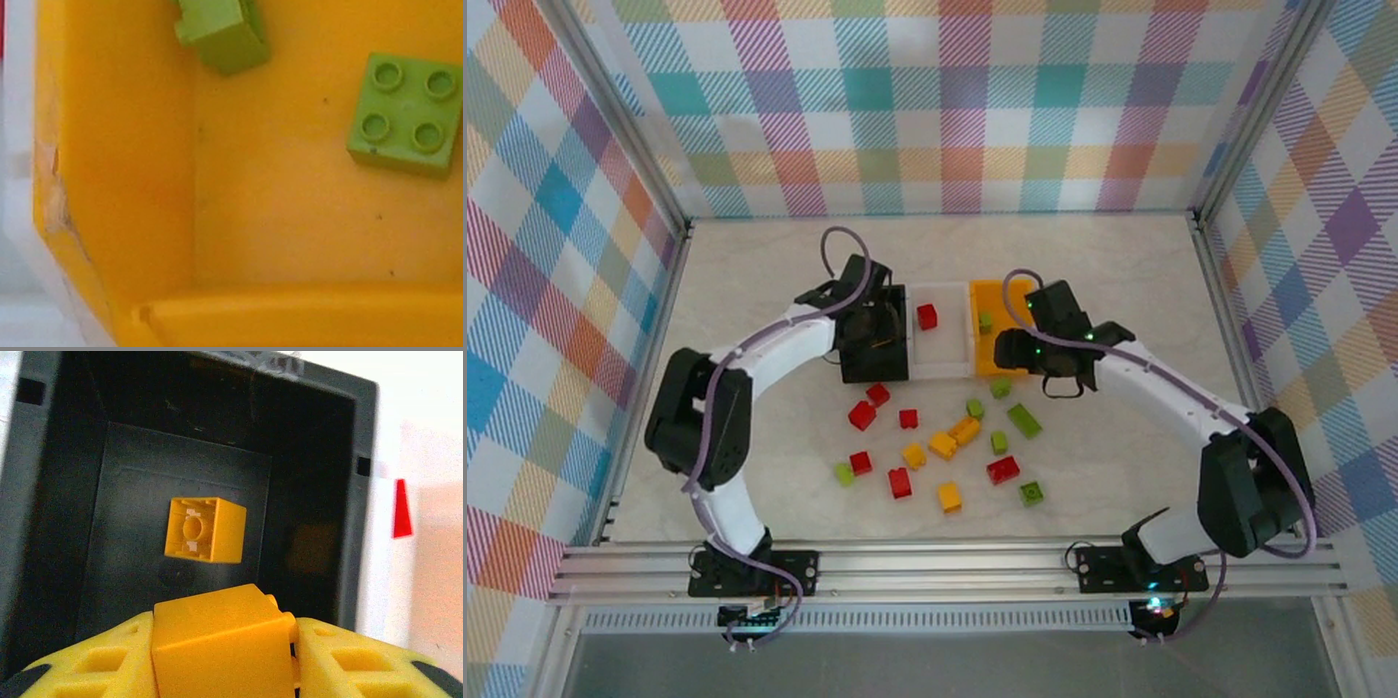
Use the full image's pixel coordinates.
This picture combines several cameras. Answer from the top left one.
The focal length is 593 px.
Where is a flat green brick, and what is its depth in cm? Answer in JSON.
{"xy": [409, 113], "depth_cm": 17.8}
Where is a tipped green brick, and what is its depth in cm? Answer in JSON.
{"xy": [218, 3], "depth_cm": 18.5}
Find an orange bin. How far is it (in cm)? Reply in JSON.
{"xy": [299, 326], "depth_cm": 16.4}
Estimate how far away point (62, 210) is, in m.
0.146
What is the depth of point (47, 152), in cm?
14.6
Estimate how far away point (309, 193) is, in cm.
20.5
